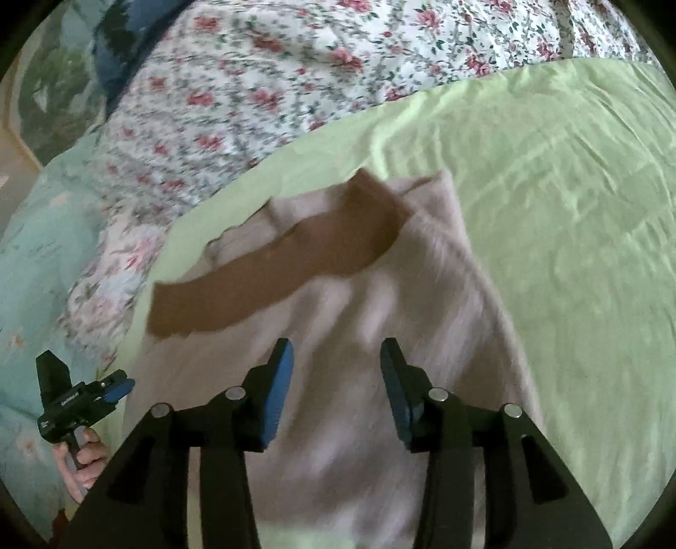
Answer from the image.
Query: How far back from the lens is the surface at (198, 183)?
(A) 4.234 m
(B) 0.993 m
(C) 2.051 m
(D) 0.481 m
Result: (D)
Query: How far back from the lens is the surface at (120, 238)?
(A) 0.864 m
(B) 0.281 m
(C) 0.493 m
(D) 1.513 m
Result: (C)
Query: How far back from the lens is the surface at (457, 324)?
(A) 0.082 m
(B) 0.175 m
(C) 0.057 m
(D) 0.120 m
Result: (D)
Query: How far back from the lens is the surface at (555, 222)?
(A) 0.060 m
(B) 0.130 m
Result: (B)
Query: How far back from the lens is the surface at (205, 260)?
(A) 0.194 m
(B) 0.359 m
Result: (B)
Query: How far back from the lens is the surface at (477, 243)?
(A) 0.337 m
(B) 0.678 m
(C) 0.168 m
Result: (C)
